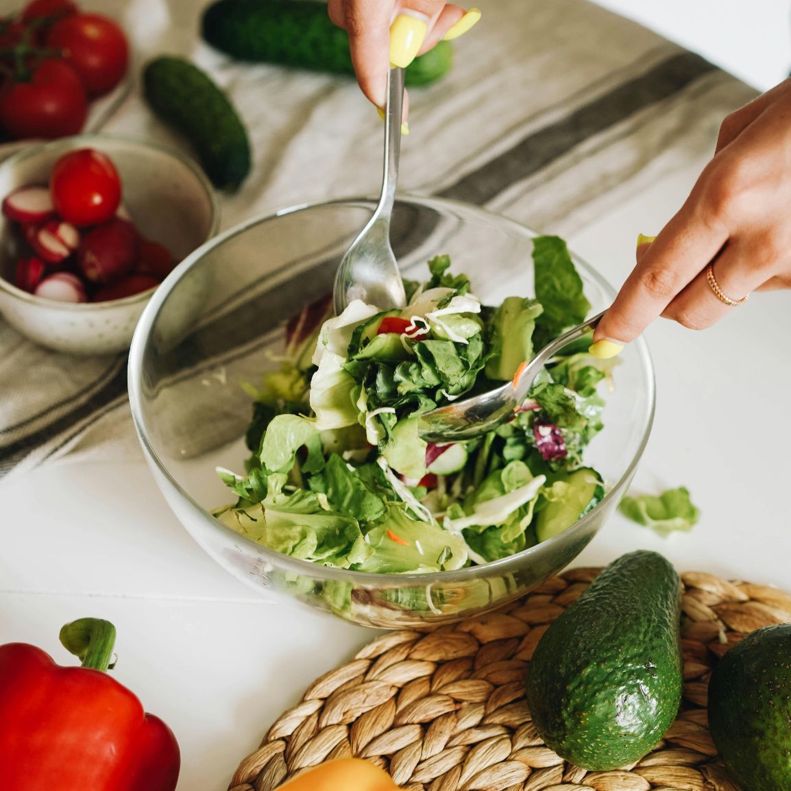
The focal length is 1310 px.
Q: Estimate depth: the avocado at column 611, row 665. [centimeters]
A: 51 cm.
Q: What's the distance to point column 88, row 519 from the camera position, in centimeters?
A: 62 cm.
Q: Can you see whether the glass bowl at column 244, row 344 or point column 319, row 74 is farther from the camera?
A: Point column 319, row 74.
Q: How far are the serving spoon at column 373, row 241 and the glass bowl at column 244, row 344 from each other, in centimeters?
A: 12 cm.
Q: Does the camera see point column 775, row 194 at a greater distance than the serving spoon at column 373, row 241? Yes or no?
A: No.
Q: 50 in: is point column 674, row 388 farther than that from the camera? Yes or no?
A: No.
